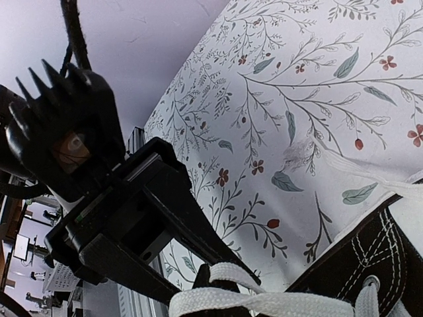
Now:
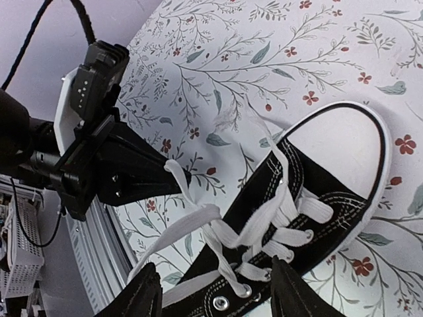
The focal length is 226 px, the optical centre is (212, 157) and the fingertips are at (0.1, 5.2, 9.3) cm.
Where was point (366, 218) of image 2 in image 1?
out of view
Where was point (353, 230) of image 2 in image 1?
out of view
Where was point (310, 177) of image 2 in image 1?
[414, 290]
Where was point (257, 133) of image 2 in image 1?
[341, 182]
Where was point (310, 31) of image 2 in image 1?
[411, 34]
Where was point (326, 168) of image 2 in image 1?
out of view
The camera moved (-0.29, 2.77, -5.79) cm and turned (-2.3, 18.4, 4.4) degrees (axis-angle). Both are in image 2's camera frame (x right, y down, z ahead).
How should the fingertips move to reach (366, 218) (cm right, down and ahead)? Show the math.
In image 1: out of view, so can't triangulate
Depth by eye: about 11.2 cm
Right of the camera: about 9.4 cm
Down from the camera: about 3.8 cm
From the fingertips = (right, down, depth) - fingertips = (9.4, 3.8, 11.2) - (0.1, 5.2, 9.3) = (9.3, -1.4, 1.9) cm
Would the fingertips close on that exact spot? no
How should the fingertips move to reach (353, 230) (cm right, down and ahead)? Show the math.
In image 1: out of view, so can't triangulate
Depth by eye: about 11.4 cm
Right of the camera: about 8.6 cm
Down from the camera: about 4.5 cm
From the fingertips = (right, down, depth) - fingertips = (8.6, 4.5, 11.4) - (0.1, 5.2, 9.3) = (8.5, -0.7, 2.1) cm
Would the fingertips close on that exact spot? no
